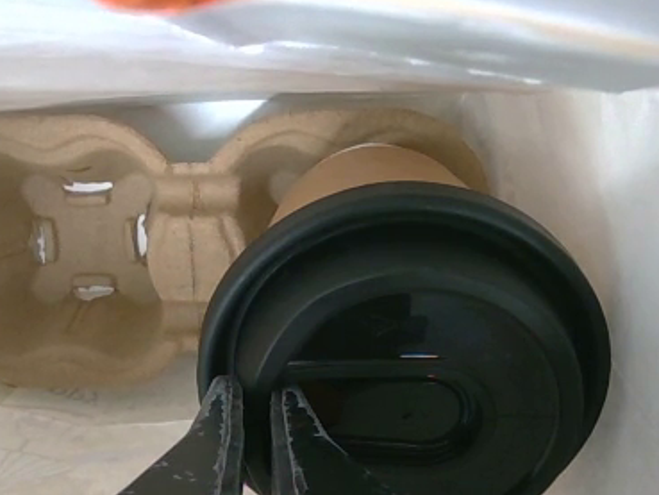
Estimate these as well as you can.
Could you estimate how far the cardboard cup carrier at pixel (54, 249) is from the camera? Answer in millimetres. 290
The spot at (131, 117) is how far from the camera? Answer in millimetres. 271
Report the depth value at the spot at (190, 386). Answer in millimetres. 270
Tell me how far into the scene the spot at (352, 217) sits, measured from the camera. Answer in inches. 5.5
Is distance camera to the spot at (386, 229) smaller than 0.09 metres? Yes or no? No.
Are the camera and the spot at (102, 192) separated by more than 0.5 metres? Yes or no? No.
